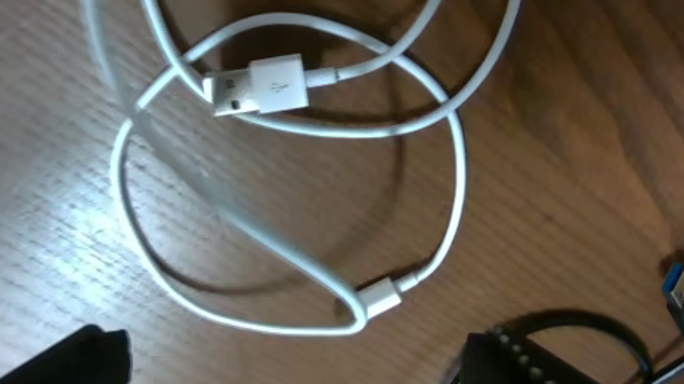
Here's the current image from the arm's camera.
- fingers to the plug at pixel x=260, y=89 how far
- 6.7 centimeters
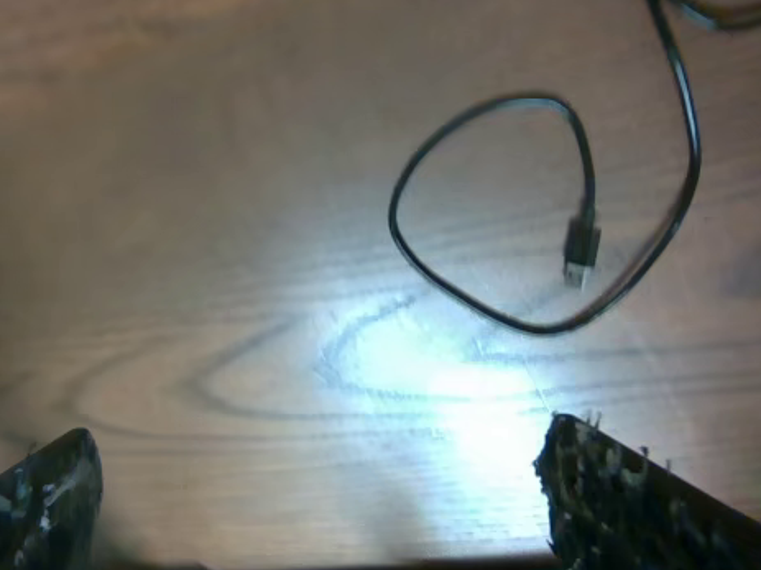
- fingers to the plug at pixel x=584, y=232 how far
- 24.9 centimeters
